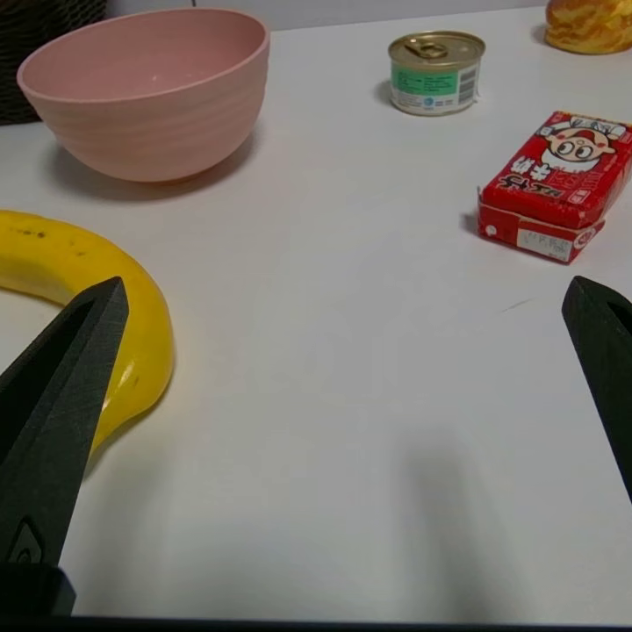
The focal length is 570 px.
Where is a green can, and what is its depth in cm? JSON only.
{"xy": [435, 55], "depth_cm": 39.0}
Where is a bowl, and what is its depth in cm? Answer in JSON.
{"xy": [119, 121], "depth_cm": 29.8}
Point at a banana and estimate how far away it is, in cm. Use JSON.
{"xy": [26, 253], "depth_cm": 26.5}
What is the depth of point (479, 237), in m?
0.30
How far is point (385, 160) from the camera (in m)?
0.37
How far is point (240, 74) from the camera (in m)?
0.30
